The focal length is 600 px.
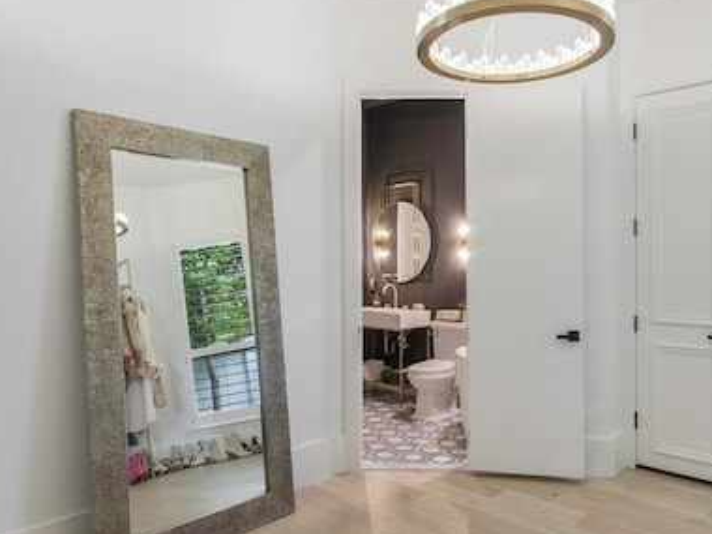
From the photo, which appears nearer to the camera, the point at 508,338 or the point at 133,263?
the point at 133,263

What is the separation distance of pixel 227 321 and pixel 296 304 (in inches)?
21.4

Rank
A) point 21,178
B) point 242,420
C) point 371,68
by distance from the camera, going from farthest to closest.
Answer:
point 371,68
point 242,420
point 21,178

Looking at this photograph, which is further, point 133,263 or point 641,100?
point 641,100

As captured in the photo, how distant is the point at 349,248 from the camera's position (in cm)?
385

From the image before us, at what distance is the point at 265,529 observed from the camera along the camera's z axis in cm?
312

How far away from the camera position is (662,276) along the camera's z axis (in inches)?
145

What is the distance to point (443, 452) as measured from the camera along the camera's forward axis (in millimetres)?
4258

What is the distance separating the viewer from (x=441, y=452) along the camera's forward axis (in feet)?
14.0

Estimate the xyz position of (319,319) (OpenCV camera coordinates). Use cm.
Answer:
(-22, 32, 376)

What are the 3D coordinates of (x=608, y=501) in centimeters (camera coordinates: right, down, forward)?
(143, 132, 335)

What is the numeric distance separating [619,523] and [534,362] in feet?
3.20

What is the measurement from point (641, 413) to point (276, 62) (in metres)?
3.18

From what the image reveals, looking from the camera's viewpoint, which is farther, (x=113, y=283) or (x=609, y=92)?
(x=609, y=92)

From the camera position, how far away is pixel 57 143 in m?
2.65

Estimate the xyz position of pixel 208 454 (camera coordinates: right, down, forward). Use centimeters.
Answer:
(-72, 92, 305)

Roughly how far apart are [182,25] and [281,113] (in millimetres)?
731

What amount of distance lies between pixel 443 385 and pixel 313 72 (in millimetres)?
2787

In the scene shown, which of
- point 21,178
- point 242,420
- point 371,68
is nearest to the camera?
point 21,178

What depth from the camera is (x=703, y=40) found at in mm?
3439

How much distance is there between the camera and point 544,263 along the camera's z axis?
3.62 m

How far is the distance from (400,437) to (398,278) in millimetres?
2020

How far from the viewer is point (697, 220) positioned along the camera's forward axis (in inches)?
138
